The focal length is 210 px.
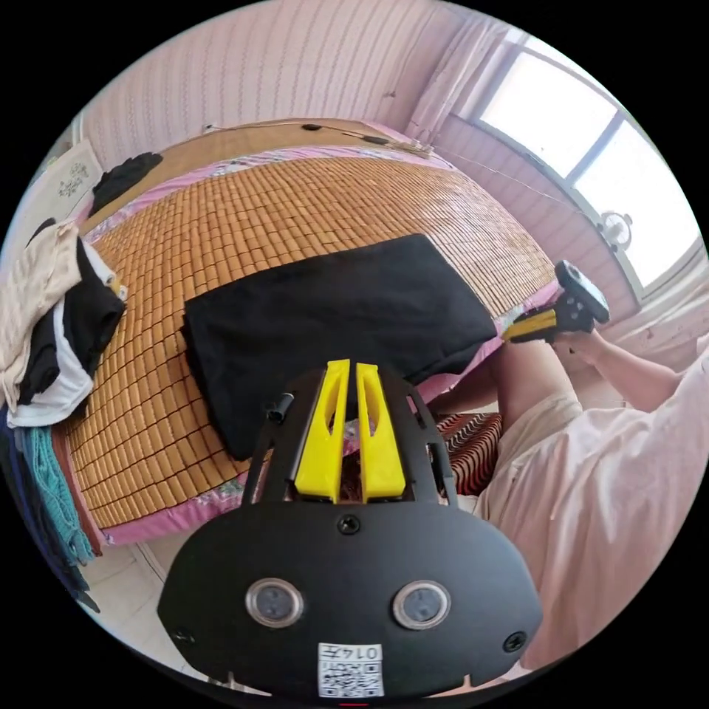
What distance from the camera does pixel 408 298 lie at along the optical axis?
39.6cm

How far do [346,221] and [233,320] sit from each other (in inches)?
16.58

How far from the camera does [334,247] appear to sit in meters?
0.450

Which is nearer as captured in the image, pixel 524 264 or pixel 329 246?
pixel 329 246

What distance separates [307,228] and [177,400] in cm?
47.7

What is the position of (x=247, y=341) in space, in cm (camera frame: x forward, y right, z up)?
(28.2, -16.6, 2.9)

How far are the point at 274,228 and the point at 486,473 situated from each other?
0.746 metres

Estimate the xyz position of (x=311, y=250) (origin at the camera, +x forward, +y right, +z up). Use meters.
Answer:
(0.429, -0.109, 0.252)

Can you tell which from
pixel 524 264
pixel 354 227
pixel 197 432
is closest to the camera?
pixel 197 432

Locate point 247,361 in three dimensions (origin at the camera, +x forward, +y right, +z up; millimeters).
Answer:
(275, -161, -1)

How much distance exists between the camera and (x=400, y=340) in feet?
1.183

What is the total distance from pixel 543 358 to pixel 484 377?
0.220 metres

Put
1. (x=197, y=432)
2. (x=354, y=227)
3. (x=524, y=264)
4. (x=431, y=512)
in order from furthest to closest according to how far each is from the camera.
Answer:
(x=524, y=264) → (x=354, y=227) → (x=197, y=432) → (x=431, y=512)

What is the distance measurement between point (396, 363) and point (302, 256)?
1.017ft

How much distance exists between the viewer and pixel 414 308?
1.286ft

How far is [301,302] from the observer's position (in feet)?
1.081

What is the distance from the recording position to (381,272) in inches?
15.86

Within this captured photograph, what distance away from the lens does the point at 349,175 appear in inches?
23.72

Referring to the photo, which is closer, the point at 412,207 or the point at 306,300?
the point at 306,300

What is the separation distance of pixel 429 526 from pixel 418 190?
3.308 ft

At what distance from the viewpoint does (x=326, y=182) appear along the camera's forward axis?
0.552 meters

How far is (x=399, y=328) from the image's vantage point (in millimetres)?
368

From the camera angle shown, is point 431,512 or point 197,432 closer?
point 431,512
